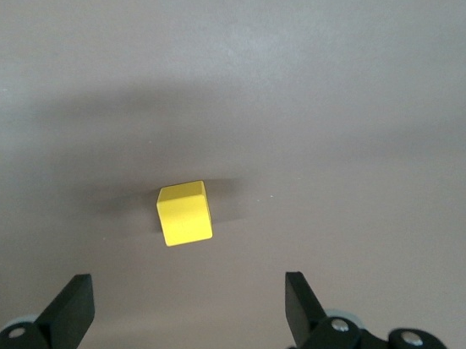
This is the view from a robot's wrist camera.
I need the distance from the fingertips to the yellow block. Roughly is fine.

Around 18 centimetres, I'd say.

